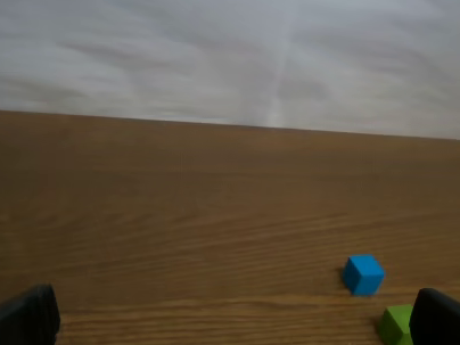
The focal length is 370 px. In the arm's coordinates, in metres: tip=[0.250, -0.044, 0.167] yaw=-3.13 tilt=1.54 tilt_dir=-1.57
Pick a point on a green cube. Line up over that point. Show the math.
Green cube: at (393, 329)
Where the gripper would land: below the picture
Offset right in the picture ≈ 0.153 m
Offset up in the picture ≈ 0.144 m
Picture right, in the arm's axes = (cos(yaw), sin(yaw)) = (cos(-3.13), sin(-3.13)) = (-1.000, -0.012)
Picture up, in the arm's axes = (-sin(yaw), cos(yaw)) = (0.012, -1.000)
Move = offset right × picture right + offset up × picture up = 0.153 × (-1.000, -0.012) + 0.144 × (0.012, -1.000) = (-0.151, -0.146) m
Target = tip + move = (0.250, -0.044) + (-0.151, -0.146) = (0.099, -0.190) m
Length of the move = √((-0.151)² + (-0.146)²) = 0.210 m
Lined up to begin with (within 0.02 m)? 0.210 ≥ 0.02, so no
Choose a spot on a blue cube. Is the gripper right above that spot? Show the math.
Blue cube: at (363, 276)
Where the gripper would land: below the picture
Offset right in the picture ≈ 0.138 m
Offset up in the picture ≈ 0.195 m
Picture right, in the arm's axes = (cos(yaw), sin(yaw)) = (cos(-3.13), sin(-3.13)) = (-1.000, -0.012)
Picture up, in the arm's axes = (-sin(yaw), cos(yaw)) = (0.012, -1.000)
Move = offset right × picture right + offset up × picture up = 0.138 × (-1.000, -0.012) + 0.195 × (0.012, -1.000) = (-0.136, -0.197) m
Target = tip + move = (0.250, -0.044) + (-0.136, -0.197) = (0.114, -0.241) m
Length of the move = √((-0.136)² + (-0.197)²) = 0.239 m
Lined up (within 0.02 m)? 0.239 ≥ 0.02, so no
